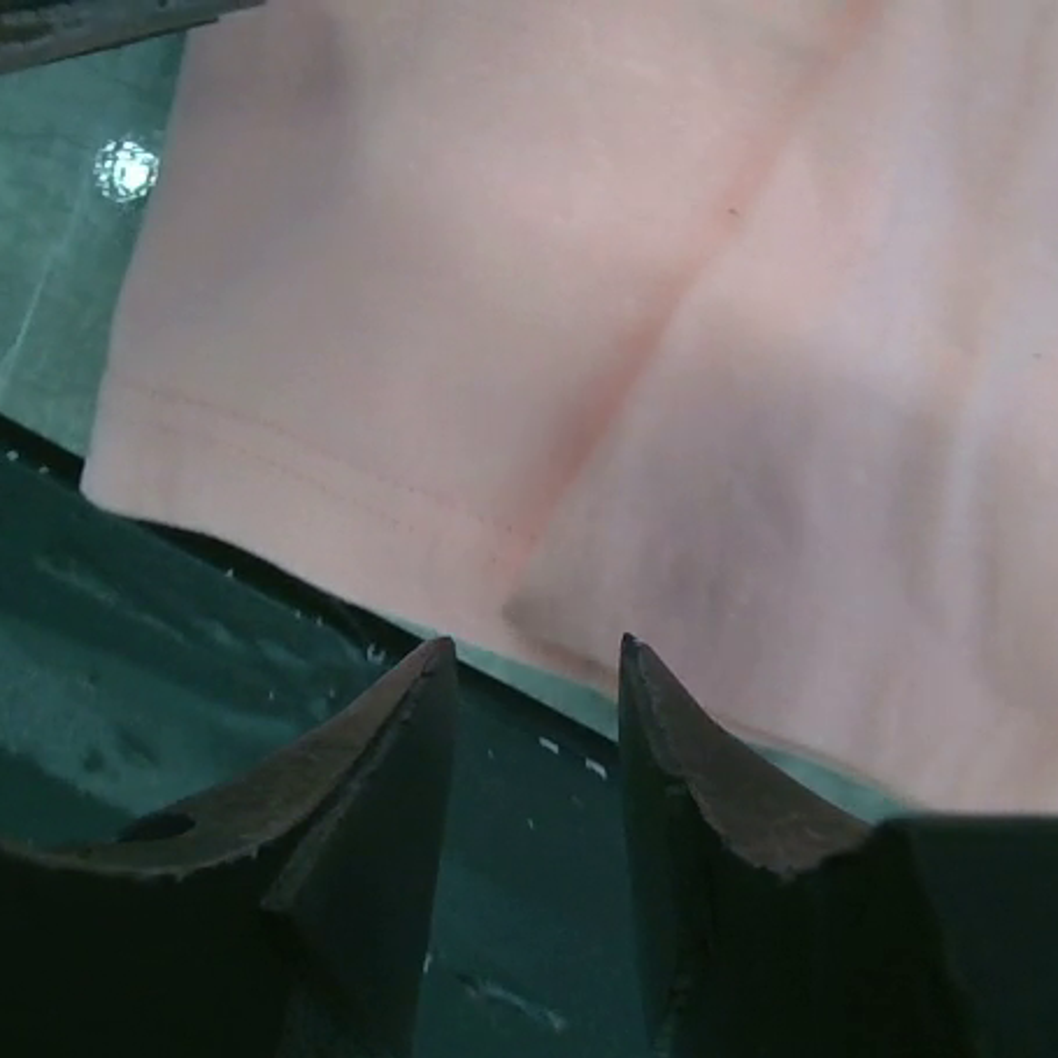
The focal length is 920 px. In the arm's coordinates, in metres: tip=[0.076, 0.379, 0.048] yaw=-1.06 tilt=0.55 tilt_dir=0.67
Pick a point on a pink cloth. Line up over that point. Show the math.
Pink cloth: pixel (824, 347)
Spot straight below the gripper: (559, 591)
Gap right in the picture: about 0.047 m
Gap up in the picture: about 0.048 m
Picture right, in the arm's axes = (cos(yaw), sin(yaw)) = (cos(-1.06), sin(-1.06)) = (0.489, -0.872)
Picture up, in the arm's axes = (-sin(yaw), cos(yaw)) = (0.872, 0.489)
Move = gap right * picture right + gap up * picture up = 0.047 * (0.489, -0.872) + 0.048 * (0.872, 0.489) = (0.065, -0.018) m
New position = tip + move = (0.076, 0.379) + (0.065, -0.018) = (0.141, 0.361) m
Distance to move = sqrt(0.065^2 + (-0.018)^2) = 0.067 m
Already lined up (within 0.02 m)? 0.067 >= 0.02, so no
